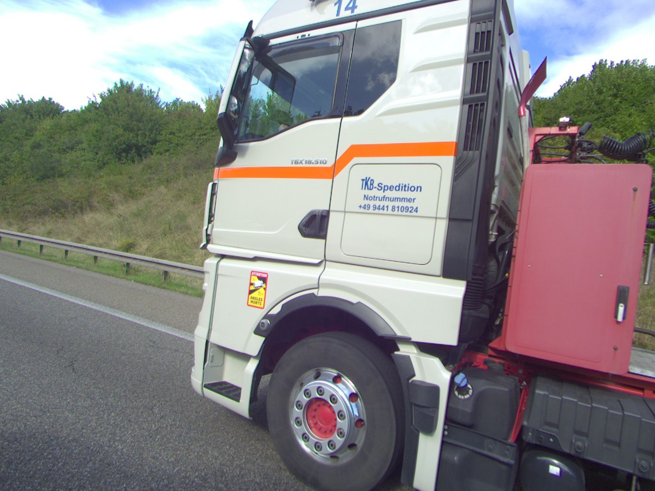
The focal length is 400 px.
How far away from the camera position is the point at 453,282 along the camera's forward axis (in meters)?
2.25

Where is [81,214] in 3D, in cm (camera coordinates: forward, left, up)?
(2469, 1487, 178)

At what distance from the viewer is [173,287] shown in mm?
12251

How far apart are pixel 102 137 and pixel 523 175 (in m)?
40.0

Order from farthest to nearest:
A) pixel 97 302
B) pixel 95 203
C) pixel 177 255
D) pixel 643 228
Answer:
pixel 95 203, pixel 177 255, pixel 97 302, pixel 643 228

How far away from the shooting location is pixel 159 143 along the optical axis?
119ft

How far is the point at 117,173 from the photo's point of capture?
102ft

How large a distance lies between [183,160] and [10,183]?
15.6 metres

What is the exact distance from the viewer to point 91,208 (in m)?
25.2

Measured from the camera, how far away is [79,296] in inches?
335

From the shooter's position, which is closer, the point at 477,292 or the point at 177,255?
the point at 477,292

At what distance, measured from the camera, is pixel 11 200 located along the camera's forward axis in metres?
28.2

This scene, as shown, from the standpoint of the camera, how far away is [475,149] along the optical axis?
7.24ft

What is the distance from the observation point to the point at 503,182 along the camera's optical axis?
2.11m

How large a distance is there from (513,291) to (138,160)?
3748 centimetres

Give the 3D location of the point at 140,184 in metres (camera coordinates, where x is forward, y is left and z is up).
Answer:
(27.30, 12.47, 3.90)

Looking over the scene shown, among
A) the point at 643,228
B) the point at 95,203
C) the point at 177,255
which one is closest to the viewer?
the point at 643,228

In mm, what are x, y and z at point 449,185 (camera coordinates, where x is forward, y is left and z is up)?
(2278, -689, 328)

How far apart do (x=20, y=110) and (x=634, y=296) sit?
216ft

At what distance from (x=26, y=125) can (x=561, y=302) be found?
5677 centimetres

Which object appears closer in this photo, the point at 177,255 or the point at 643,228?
the point at 643,228

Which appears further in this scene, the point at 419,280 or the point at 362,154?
the point at 362,154

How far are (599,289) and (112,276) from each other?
14017 mm
